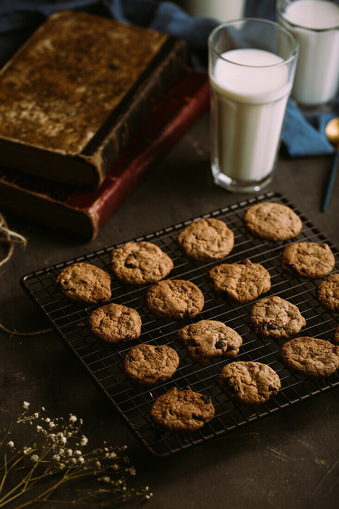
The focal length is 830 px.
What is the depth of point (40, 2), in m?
0.907
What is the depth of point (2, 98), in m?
0.763
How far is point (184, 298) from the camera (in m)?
0.651
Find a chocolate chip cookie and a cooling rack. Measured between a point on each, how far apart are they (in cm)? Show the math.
Chocolate chip cookie: at (209, 340), depth: about 61.6 cm
Cooling rack: at (165, 330), depth: about 65.7 cm
Difference in the image plane: about 3.3 cm
Depth difference = 65.7 - 61.6 = 4.1 cm
Straight-line distance = sqrt(difference in the image plane^2 + depth difference^2) = sqrt(3.3^2 + 4.1^2) = 5.3 cm
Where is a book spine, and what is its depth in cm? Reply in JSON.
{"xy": [147, 160], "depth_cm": 78.2}
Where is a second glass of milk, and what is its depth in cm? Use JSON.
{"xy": [248, 99], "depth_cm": 70.7}
